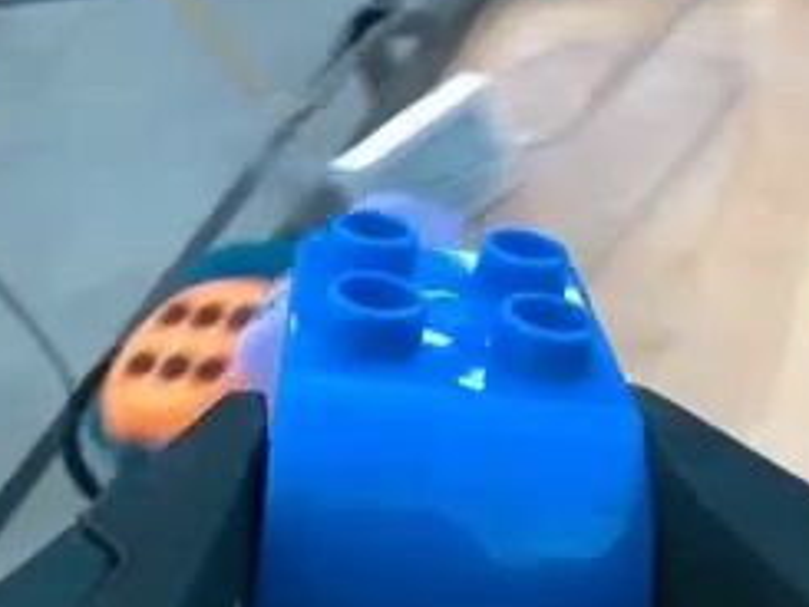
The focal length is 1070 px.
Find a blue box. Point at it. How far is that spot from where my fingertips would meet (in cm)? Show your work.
Where the fingertips would meet: at (434, 425), depth ~ 11.0 cm
Blue box: at (454, 575), depth ~ 8.5 cm
Ahead = object depth - fingertip depth = 8.5 - 11.0 = -2.5 cm
Right of the fingertips ~ -0.1 cm
Down from the fingertips ~ 0.8 cm
Straight-line distance = sqrt(ahead**2 + right**2 + down**2) = sqrt((-2.5)**2 + (-0.1)**2 + 0.8**2) = 2.6 cm
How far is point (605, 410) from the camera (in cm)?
9.2
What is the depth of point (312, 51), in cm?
275.9
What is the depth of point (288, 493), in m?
0.086
